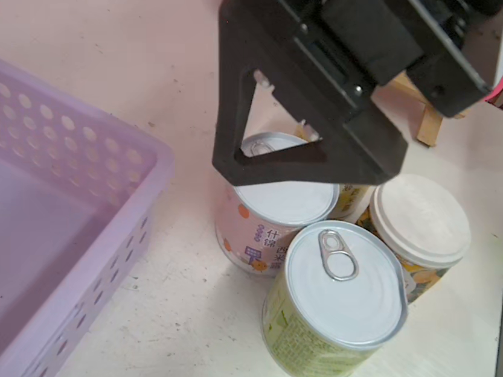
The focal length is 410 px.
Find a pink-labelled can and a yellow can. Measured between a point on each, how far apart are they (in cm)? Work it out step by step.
Pink-labelled can: at (264, 213), depth ≈ 24.3 cm
Yellow can: at (336, 300), depth ≈ 22.0 cm
Offset across the image ≈ 5.9 cm
Depth offset = 24.3 - 22.0 = 2.3 cm
Straight-line distance = √(offset across the image² + depth offset²) = √(5.9² + 2.3²) = 6.3 cm
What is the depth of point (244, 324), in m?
0.263
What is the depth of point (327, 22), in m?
0.107
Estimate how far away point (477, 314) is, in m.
0.313
